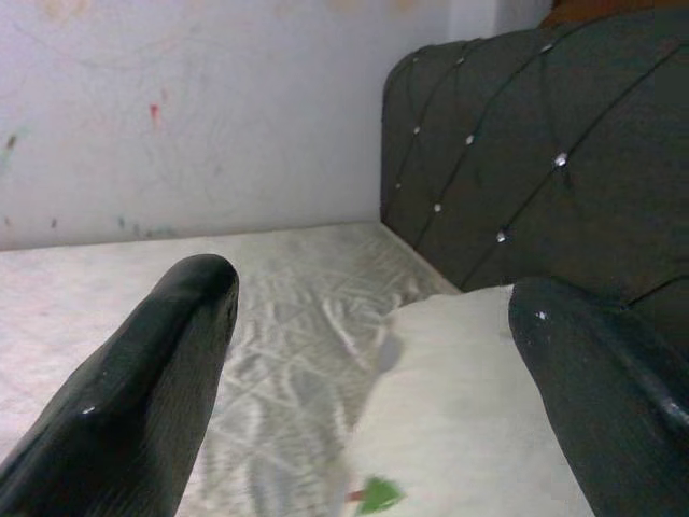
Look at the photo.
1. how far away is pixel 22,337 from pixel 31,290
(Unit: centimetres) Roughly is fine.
Approximately 23 centimetres
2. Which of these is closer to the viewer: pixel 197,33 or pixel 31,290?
Pixel 31,290
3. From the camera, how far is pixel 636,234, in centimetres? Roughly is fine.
Approximately 58 centimetres
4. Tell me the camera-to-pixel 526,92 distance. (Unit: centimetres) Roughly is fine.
Approximately 76 centimetres
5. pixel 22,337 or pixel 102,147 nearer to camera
Pixel 22,337
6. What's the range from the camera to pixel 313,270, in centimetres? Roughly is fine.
Approximately 112 centimetres
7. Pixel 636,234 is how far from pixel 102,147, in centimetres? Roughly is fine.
Approximately 129 centimetres
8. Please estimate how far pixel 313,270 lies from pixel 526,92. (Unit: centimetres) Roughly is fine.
Approximately 63 centimetres
